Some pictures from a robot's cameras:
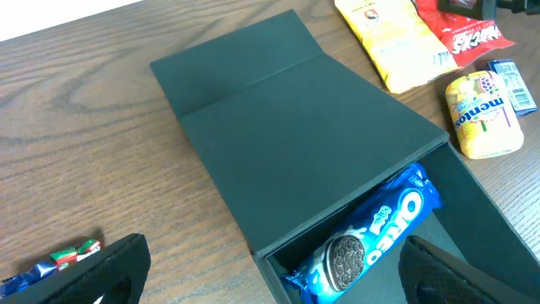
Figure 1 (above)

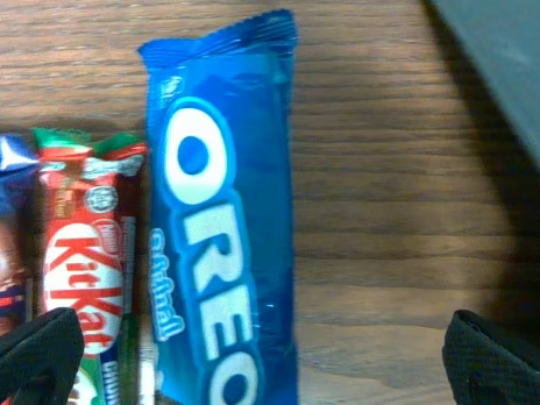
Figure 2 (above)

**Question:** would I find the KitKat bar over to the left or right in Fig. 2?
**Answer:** left

